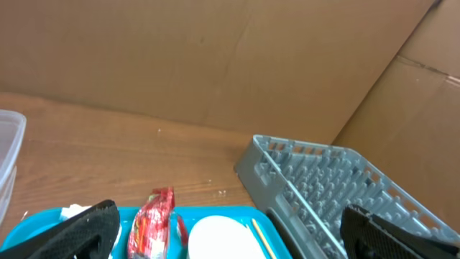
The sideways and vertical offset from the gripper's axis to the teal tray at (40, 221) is 250 mm left and 170 mm down.
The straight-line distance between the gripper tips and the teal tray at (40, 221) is 337 mm.
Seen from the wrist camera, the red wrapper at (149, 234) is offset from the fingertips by 121 mm left.
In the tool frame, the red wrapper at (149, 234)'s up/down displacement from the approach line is 220 mm down.
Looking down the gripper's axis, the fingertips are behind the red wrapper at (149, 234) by 171 mm.
